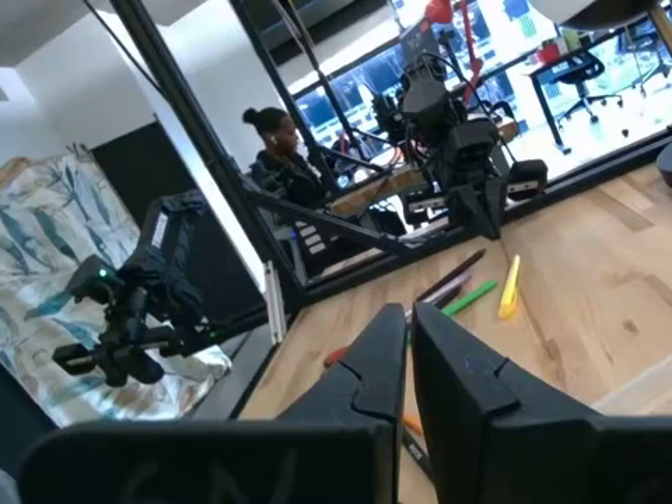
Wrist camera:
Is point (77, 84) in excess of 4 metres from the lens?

no

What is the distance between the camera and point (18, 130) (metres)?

3.04 metres.

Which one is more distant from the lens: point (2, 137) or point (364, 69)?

It's point (364, 69).

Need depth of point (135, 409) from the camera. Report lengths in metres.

It's roughly 2.61 metres from the lens.

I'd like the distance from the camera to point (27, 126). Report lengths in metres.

3.11 metres, roughly.

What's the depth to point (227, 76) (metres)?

3.08 metres or so.

